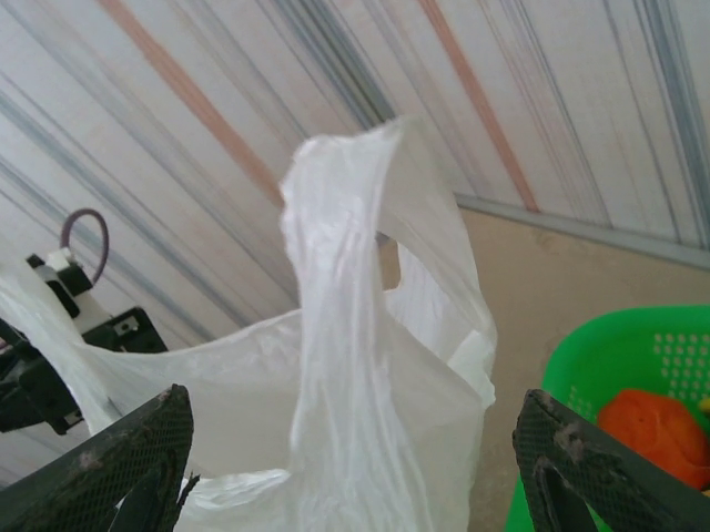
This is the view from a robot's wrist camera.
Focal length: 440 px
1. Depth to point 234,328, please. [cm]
Maybe 89.9cm.
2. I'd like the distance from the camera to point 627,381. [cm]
I'd say 34.9cm.
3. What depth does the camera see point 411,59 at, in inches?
About 26.3in.
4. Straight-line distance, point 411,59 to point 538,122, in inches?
Roughly 9.2in.
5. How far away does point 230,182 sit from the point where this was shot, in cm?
The camera is 81.7cm from point 230,182.
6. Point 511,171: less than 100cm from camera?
yes
